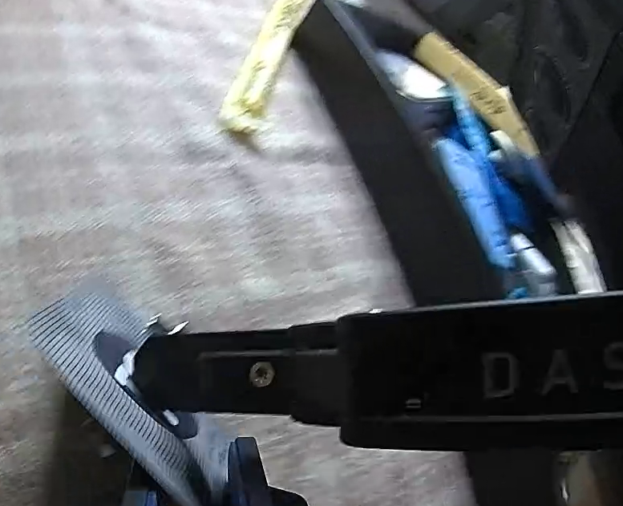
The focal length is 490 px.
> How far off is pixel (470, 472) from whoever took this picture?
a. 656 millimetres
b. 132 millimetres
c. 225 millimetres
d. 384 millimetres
c
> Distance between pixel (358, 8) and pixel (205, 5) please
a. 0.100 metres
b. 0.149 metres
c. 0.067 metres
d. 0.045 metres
a
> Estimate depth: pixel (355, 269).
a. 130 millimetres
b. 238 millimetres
b
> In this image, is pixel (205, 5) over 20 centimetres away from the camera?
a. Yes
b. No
a
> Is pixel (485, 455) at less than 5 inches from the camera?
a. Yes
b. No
b
